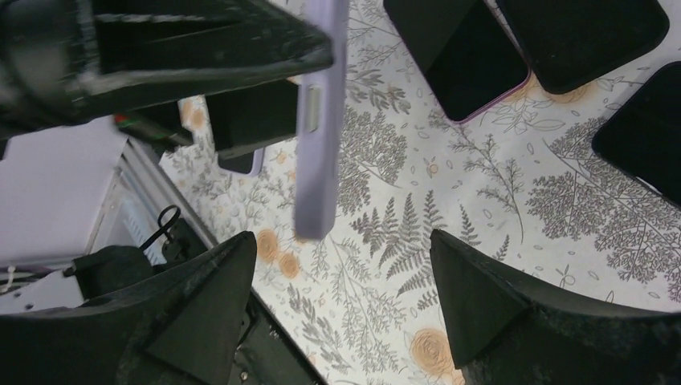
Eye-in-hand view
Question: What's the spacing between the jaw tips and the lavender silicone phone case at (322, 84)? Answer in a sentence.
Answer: The Euclidean distance from the gripper fingertips to the lavender silicone phone case at (322, 84) is 6.4 centimeters.

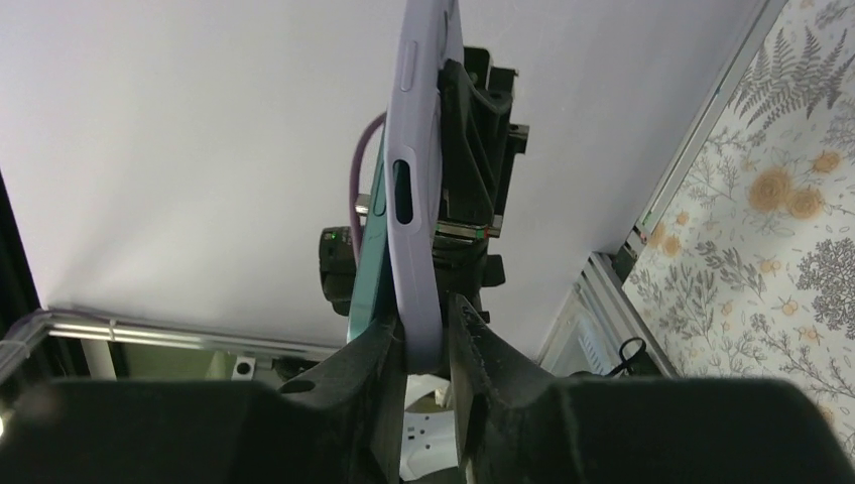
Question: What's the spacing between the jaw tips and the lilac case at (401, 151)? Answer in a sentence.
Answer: The Euclidean distance from the gripper fingertips to the lilac case at (401, 151) is 5.2 centimeters.

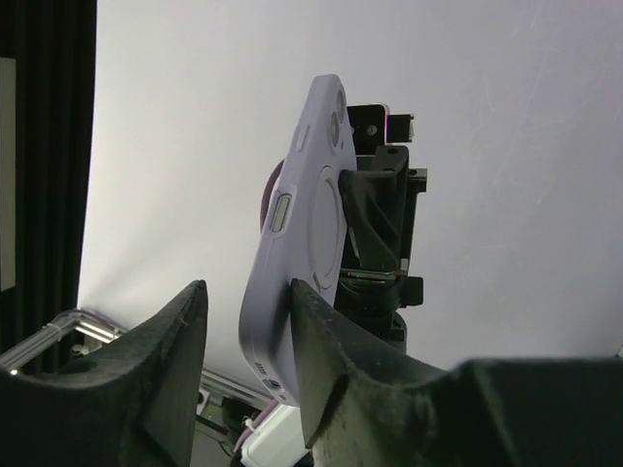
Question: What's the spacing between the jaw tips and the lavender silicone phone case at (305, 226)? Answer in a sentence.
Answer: The Euclidean distance from the gripper fingertips to the lavender silicone phone case at (305, 226) is 3.9 centimeters.

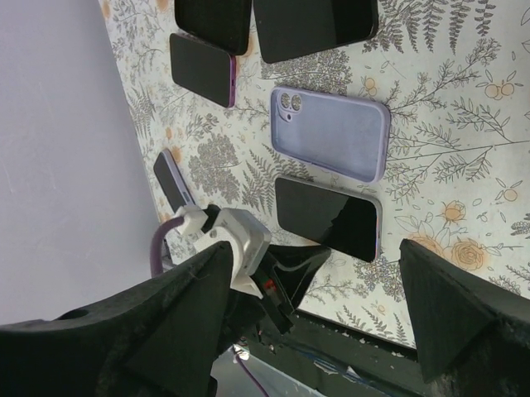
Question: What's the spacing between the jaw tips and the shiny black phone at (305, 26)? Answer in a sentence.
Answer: The Euclidean distance from the gripper fingertips to the shiny black phone at (305, 26) is 26.7 centimeters.

